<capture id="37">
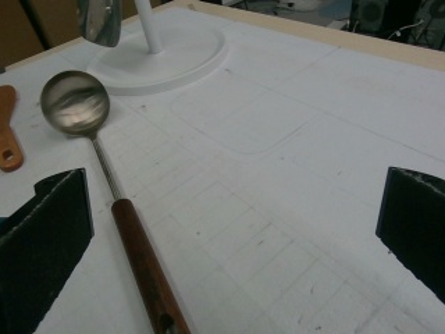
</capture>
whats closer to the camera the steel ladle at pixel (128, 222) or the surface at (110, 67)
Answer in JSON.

{"answer": "steel ladle at pixel (128, 222)"}

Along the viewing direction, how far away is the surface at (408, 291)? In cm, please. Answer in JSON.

{"answer_cm": 17.5}

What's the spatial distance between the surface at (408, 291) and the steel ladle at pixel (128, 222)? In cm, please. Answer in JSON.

{"answer_cm": 17.6}

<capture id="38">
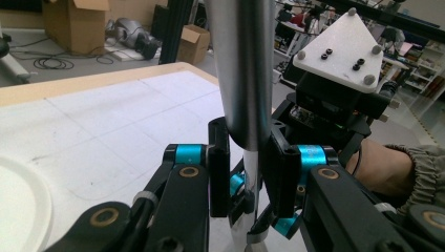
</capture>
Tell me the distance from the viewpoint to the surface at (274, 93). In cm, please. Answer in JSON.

{"answer_cm": 276.8}

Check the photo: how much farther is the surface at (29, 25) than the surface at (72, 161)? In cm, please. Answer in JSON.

{"answer_cm": 183.1}

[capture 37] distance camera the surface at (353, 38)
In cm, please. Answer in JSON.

{"answer_cm": 41.6}

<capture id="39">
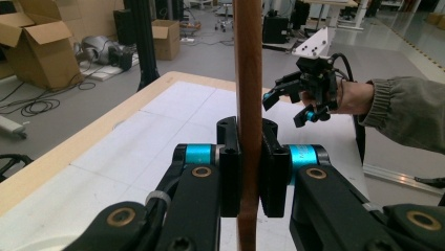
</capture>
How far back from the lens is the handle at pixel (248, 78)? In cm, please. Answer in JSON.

{"answer_cm": 7.8}

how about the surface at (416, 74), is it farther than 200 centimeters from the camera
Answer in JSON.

{"answer": true}

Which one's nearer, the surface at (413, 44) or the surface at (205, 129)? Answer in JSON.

{"answer": "surface at (205, 129)"}

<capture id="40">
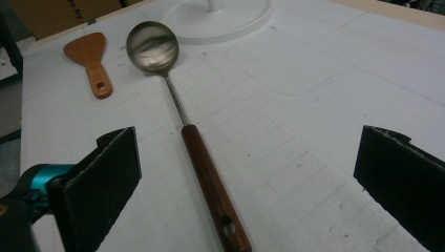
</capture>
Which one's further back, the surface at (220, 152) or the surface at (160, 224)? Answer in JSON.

{"answer": "surface at (220, 152)"}

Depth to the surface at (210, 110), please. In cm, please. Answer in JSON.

{"answer_cm": 25.6}

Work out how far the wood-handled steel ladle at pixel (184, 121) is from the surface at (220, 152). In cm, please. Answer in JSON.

{"answer_cm": 5.5}

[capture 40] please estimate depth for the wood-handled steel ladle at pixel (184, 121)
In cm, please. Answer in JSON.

{"answer_cm": 24.1}

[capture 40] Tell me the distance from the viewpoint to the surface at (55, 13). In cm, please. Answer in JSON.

{"answer_cm": 151.0}

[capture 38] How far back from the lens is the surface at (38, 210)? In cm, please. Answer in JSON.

{"answer_cm": 22.3}

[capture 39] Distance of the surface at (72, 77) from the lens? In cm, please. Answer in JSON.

{"answer_cm": 203.6}

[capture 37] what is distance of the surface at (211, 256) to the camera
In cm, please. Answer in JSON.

{"answer_cm": 20.2}

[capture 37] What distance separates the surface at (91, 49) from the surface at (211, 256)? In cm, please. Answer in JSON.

{"answer_cm": 46.6}

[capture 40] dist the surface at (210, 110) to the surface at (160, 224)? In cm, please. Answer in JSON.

{"answer_cm": 12.7}

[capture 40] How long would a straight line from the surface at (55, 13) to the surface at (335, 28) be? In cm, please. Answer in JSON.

{"answer_cm": 184.5}

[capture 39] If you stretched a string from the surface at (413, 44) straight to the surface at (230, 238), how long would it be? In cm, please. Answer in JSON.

{"answer_cm": 472.5}

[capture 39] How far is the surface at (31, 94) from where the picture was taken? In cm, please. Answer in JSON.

{"answer_cm": 186.7}

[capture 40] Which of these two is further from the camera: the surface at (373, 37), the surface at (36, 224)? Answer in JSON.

{"answer": "surface at (373, 37)"}

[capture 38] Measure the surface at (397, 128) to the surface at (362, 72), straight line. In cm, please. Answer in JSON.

{"answer_cm": 394.1}

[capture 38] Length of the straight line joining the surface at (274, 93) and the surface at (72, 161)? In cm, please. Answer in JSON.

{"answer_cm": 264.3}

